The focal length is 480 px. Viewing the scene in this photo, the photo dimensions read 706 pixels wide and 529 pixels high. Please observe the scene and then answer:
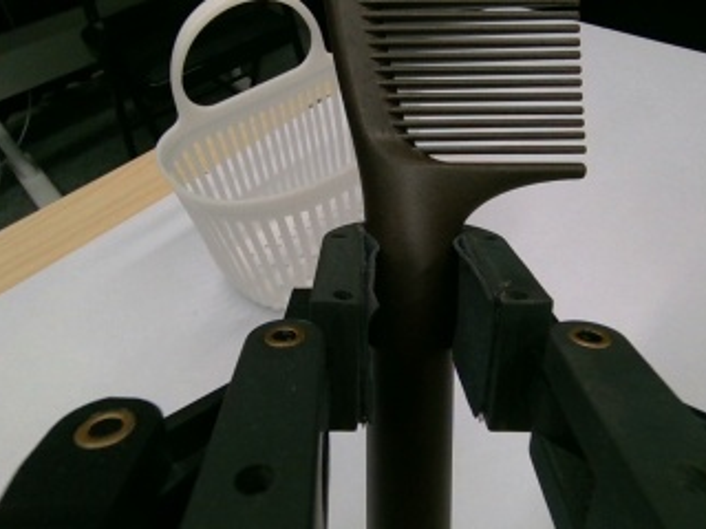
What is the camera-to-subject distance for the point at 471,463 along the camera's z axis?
211 mm

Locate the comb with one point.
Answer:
(429, 133)

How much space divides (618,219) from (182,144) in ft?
0.871

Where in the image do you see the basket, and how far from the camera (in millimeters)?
(261, 179), 292 millimeters

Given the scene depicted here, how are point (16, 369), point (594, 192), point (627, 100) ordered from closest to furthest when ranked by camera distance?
point (16, 369) → point (594, 192) → point (627, 100)

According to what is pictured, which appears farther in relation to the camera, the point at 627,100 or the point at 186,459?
the point at 627,100

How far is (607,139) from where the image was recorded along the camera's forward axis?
0.355m

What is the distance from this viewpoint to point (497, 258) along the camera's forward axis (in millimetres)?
90

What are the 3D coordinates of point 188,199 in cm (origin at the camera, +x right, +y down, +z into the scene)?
(-7.2, -2.9, 21.4)

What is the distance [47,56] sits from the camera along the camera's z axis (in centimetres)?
139.2

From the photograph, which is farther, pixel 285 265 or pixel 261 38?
pixel 261 38

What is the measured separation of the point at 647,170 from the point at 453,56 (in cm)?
30.1

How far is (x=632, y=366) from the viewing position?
0.063 metres

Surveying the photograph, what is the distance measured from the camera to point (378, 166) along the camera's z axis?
9.4 centimetres

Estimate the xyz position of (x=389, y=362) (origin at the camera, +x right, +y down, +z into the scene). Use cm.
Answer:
(0.7, 2.0, 9.7)

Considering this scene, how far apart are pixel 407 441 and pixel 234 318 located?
199mm

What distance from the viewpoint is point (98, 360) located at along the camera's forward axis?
0.270 meters

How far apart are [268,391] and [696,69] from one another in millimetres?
508

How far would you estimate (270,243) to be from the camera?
0.749 ft
